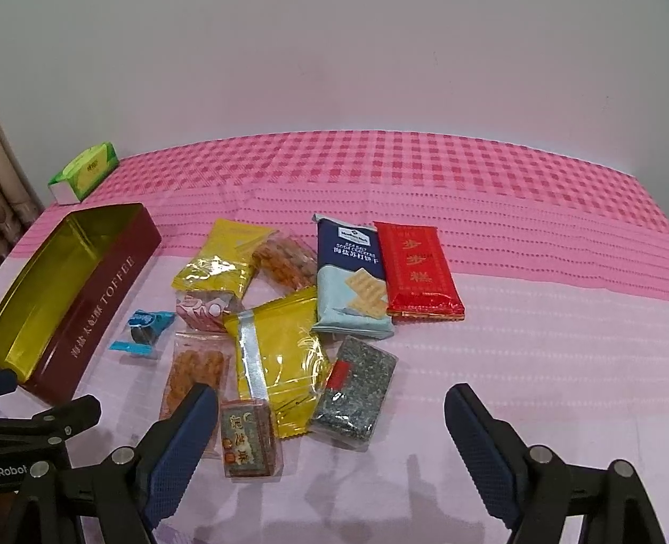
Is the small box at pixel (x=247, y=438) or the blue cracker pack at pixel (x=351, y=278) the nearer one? Pretty sure it's the small box.
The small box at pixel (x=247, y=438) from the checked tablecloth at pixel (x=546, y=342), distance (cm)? Close to 22.4 cm.
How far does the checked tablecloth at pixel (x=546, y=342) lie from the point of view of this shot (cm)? Approximately 21.4 cm.
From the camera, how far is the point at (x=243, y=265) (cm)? Approximately 28.3 cm.
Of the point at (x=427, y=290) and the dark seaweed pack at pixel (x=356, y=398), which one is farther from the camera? The point at (x=427, y=290) is further away.
